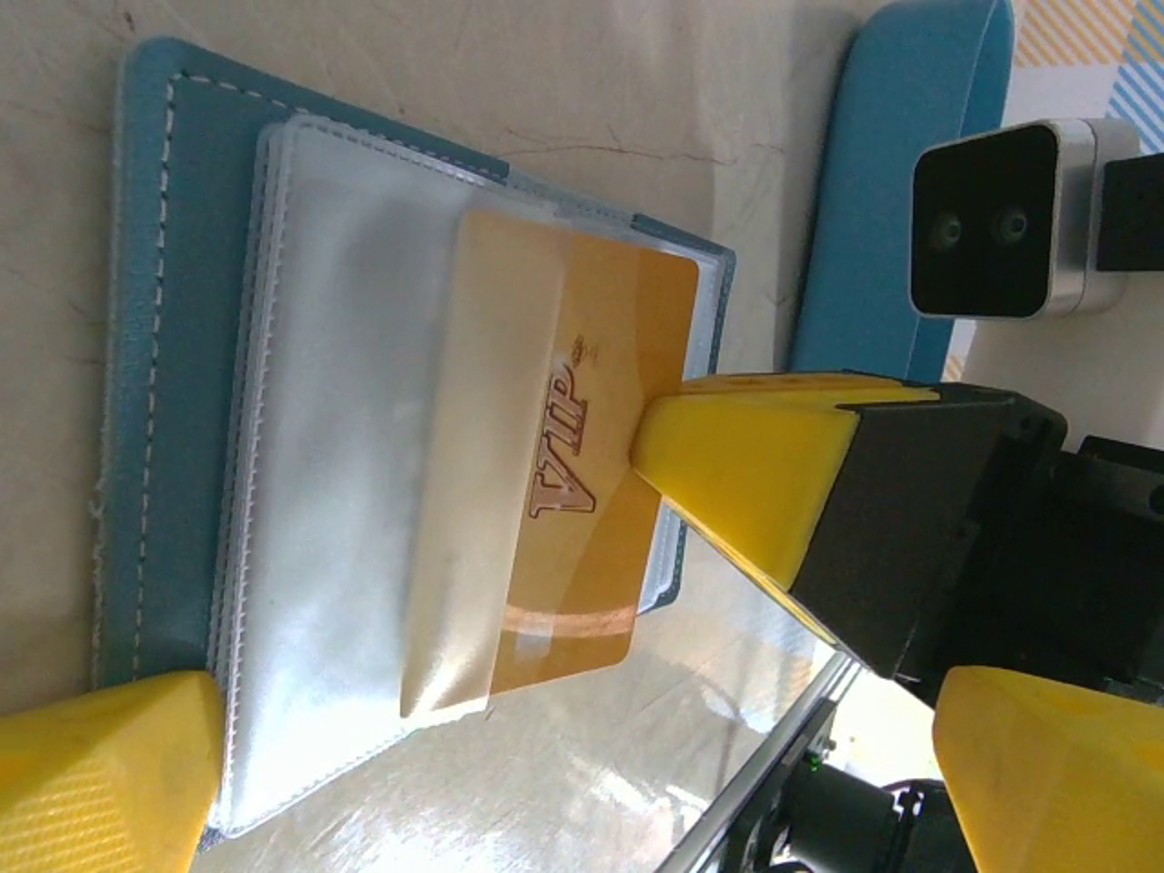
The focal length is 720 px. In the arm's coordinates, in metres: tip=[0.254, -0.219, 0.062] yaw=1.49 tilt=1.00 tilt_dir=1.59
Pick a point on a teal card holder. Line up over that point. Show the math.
Teal card holder: pixel (173, 362)
Where the gripper would land: (390, 624)
Error right in the picture: about -0.023 m
Error up in the picture: about 0.046 m
Picture right, in the arm's axes = (cos(yaw), sin(yaw)) = (cos(1.49), sin(1.49)) = (0.081, 0.997)
Picture up, in the arm's axes = (-sin(yaw), cos(yaw)) = (-0.997, 0.081)
Move = error right * picture right + error up * picture up = -0.023 * (0.081, 0.997) + 0.046 * (-0.997, 0.081) = (-0.048, -0.019) m
Goal = tip + move = (0.254, -0.219) + (-0.048, -0.019) = (0.206, -0.238) m
Distance to move = sqrt((-0.048)^2 + (-0.019)^2) = 0.052 m
Lined up before the move (within 0.02 m)? 0.052 >= 0.02, so no
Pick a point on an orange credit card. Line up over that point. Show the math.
Orange credit card: pixel (582, 417)
Where the gripper would land: (390, 624)
Error right in the picture: about 0.041 m
Error up in the picture: about 0.023 m
Picture right, in the arm's axes = (cos(yaw), sin(yaw)) = (cos(1.49), sin(1.49)) = (0.081, 0.997)
Picture up, in the arm's axes = (-sin(yaw), cos(yaw)) = (-0.997, 0.081)
Move = error right * picture right + error up * picture up = 0.041 * (0.081, 0.997) + 0.023 * (-0.997, 0.081) = (-0.020, 0.043) m
Goal = tip + move = (0.254, -0.219) + (-0.020, 0.043) = (0.234, -0.176) m
Distance to move = sqrt((-0.020)^2 + 0.043^2) = 0.047 m
Lined up before the move (within 0.02 m)? 0.047 >= 0.02, so no
